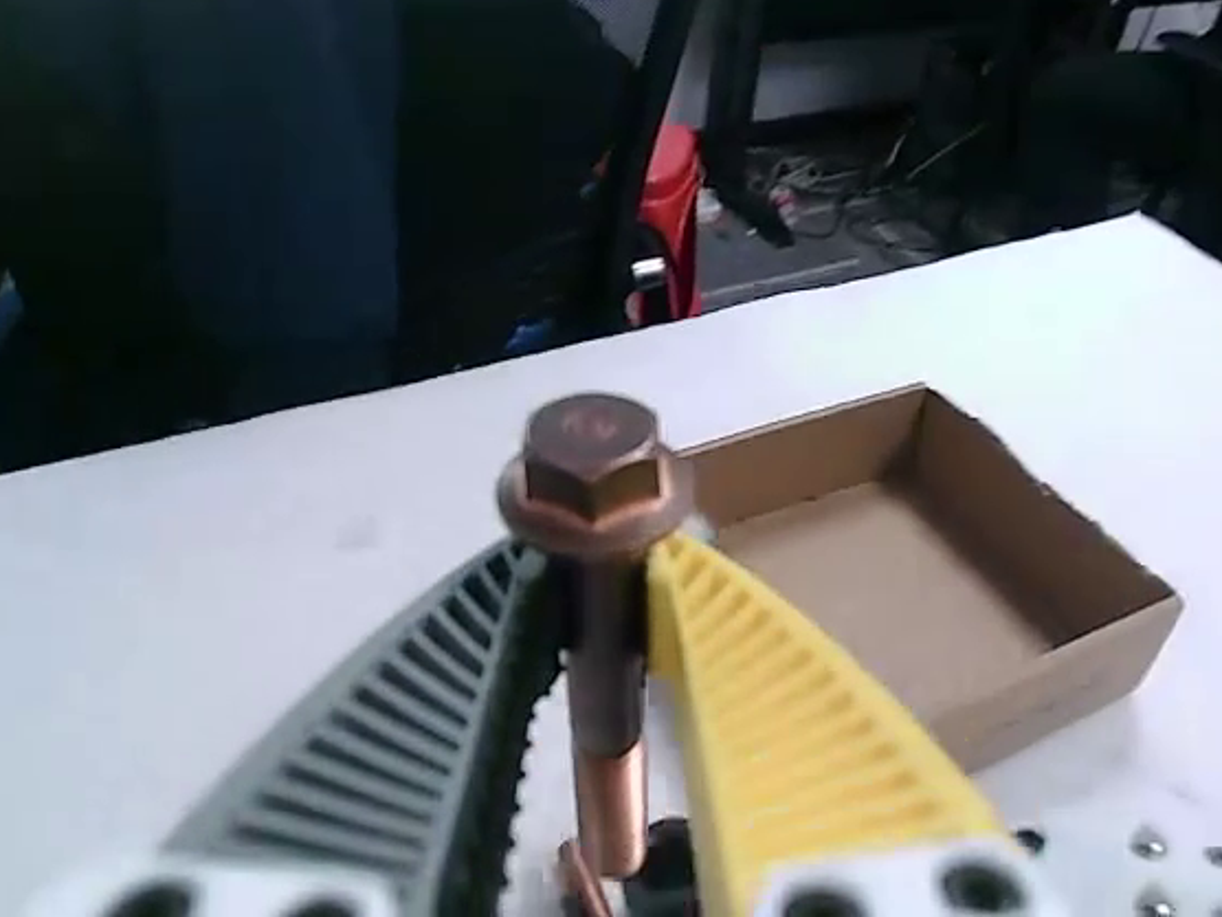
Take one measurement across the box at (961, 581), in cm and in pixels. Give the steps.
Physical size ~ 17.0 cm
Edges: (785, 422), (1100, 707)
Size in the image = sqrt((1100 - 785)**2 + (707 - 422)**2) = 425 px
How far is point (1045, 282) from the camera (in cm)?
72.9
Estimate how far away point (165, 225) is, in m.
0.491
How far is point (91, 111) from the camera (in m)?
0.468
